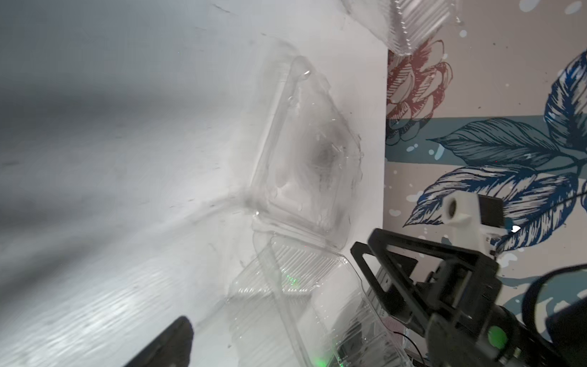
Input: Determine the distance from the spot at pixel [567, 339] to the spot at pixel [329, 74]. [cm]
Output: Roughly 29.4 centimetres in a straight line.
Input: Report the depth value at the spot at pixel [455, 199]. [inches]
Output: The spot at pixel [455, 199] sits about 9.4 inches away.
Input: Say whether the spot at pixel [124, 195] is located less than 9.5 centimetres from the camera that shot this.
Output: No.
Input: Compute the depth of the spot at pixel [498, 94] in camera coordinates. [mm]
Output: Roughly 379 millimetres from the viewpoint.
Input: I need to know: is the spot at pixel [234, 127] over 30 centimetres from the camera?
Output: No.
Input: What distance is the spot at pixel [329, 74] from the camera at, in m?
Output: Its depth is about 0.267 metres.
